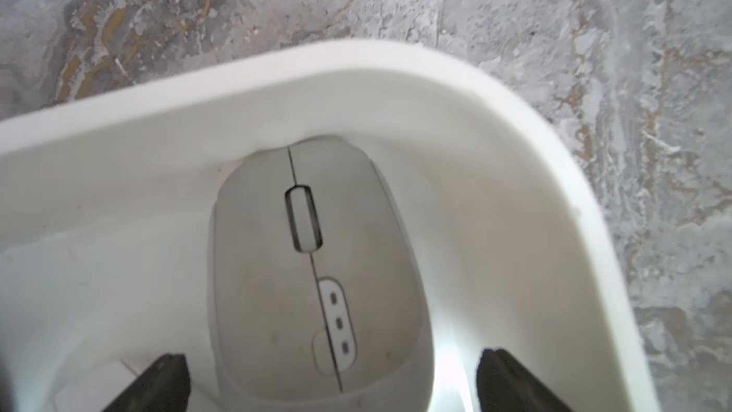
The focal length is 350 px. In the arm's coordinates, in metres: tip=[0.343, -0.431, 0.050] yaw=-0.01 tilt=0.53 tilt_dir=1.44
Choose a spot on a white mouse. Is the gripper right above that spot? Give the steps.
White mouse: at (319, 315)
Where the gripper would land: (333, 363)
Offset right in the picture ~ -0.004 m
Offset up in the picture ~ 0.013 m
Picture right, in the arm's axes = (cos(yaw), sin(yaw)) = (cos(-0.01), sin(-0.01)) = (1.000, -0.010)
Picture up, in the arm's axes = (-sin(yaw), cos(yaw)) = (0.010, 1.000)
Move = offset right * picture right + offset up * picture up = -0.004 * (1.000, -0.010) + 0.013 * (0.010, 1.000) = (-0.004, 0.013) m
Goal = tip + move = (0.343, -0.431) + (-0.004, 0.013) = (0.339, -0.418) m
Distance to move = sqrt((-0.004)**2 + 0.013**2) = 0.014 m
Lined up (within 0.02 m)? 0.014 < 0.02, so yes
